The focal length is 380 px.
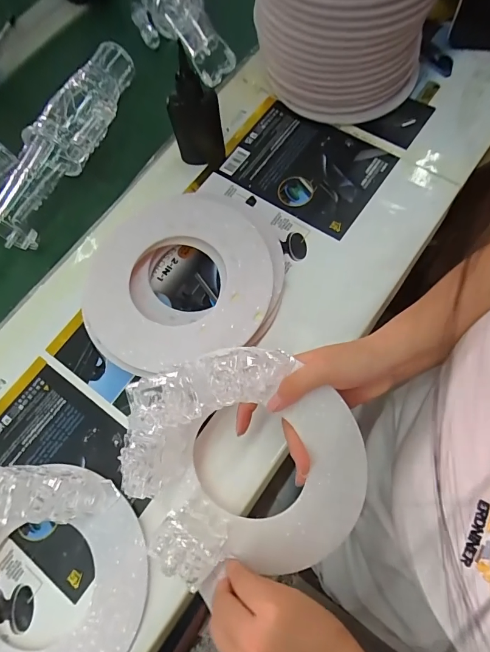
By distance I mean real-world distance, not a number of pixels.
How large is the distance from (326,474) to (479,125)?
0.489 meters

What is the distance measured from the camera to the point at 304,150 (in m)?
0.477

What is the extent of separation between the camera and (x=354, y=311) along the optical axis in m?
0.418

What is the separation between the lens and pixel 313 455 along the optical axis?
31.1 centimetres

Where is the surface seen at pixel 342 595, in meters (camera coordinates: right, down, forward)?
(0.112, 0.309, 0.433)

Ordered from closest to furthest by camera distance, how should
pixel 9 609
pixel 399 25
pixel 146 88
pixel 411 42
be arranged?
pixel 9 609 → pixel 399 25 → pixel 411 42 → pixel 146 88

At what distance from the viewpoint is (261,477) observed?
1.173ft

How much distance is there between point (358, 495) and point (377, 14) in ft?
1.437

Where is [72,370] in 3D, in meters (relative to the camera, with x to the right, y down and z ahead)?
(-0.189, 0.048, 0.413)

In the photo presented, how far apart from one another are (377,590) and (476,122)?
567 millimetres

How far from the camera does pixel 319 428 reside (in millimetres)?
309

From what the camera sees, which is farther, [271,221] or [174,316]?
[271,221]

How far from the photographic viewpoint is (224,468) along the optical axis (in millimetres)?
354

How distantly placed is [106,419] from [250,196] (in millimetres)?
304

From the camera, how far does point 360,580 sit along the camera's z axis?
396 millimetres

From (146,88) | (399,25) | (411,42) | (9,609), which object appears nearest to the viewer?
(9,609)

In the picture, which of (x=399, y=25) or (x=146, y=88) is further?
(x=146, y=88)

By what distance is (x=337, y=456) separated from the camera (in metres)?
0.305

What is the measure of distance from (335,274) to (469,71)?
1.107 ft

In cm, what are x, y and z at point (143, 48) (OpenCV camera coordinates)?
(-15.5, -42.5, 57.8)

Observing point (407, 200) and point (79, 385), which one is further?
point (407, 200)

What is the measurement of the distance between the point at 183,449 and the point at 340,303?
0.225m

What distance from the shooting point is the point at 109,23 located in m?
0.649
